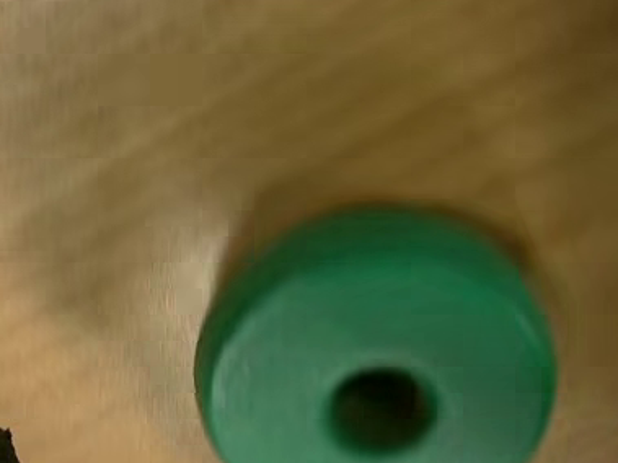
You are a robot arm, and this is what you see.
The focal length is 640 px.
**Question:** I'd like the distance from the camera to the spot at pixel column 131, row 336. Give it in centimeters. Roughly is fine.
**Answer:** 12 cm

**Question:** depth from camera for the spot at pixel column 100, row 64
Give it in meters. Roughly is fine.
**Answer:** 0.10 m

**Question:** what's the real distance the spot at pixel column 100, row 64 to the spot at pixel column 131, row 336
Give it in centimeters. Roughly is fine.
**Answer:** 5 cm

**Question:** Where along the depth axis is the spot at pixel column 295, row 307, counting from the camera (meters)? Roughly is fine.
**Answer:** 0.09 m

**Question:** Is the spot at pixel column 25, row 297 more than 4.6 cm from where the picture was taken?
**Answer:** Yes

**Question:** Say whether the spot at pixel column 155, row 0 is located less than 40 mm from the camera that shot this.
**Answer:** No

